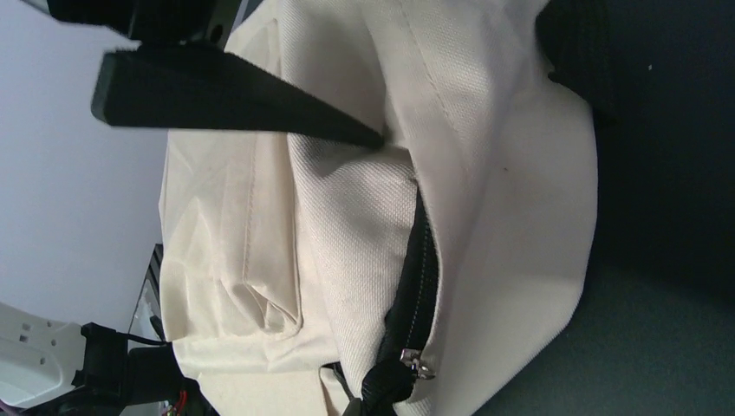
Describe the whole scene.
A cream fabric bag with a dark zip rests on a dark surface, with black gripper jaws reaching in close to its opening. A pale wall is on the left, and part of a white and black machine shows in the lower left corner.
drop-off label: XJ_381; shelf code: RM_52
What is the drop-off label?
XJ_381
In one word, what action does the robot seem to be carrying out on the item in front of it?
Zipping
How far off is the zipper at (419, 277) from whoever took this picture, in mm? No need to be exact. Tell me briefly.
Close to 110 mm.
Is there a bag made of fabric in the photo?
Yes, there is a fabric bag in the middle of the view.
